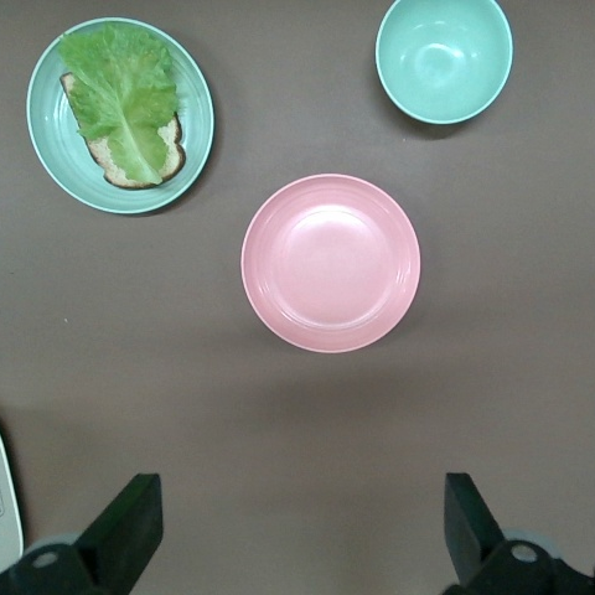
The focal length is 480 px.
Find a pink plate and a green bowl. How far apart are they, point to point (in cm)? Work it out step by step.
Pink plate: pixel (329, 263), depth ≈ 55.0 cm
Green bowl: pixel (443, 50), depth ≈ 50.9 cm
Difference across the image ≈ 25.6 cm
Depth difference = 55.0 - 50.9 = 4.1 cm
Straight-line distance = sqrt(difference across the image^2 + depth difference^2) = sqrt(25.6^2 + 4.1^2) = 25.9 cm
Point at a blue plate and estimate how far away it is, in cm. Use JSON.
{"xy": [62, 151], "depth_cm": 52.9}
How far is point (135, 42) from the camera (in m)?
0.495
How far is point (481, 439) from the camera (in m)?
0.587
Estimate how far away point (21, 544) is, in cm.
59.6
